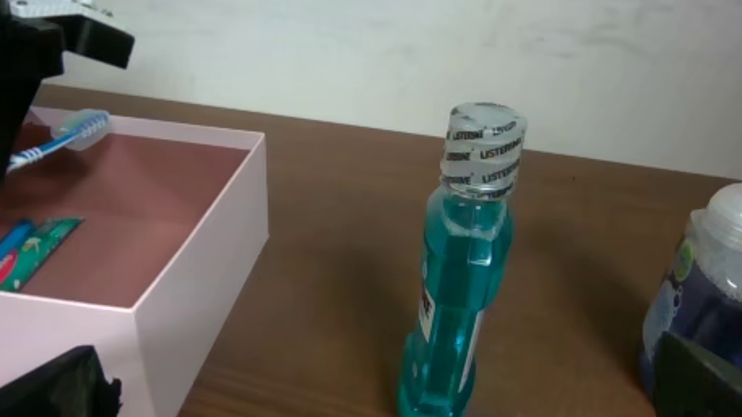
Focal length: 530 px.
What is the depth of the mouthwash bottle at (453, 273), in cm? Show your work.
True size ≈ 3.3 cm
Edges: (421, 269), (500, 281)
Size in pixels = √((500 - 421)² + (281 - 269)²) = 80 px
Distance from the camera = focal length · true size / size in pixels = 530 · 3.3 / 80 = 21.9 cm
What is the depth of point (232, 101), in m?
0.67
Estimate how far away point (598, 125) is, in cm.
58.5
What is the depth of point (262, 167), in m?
0.38
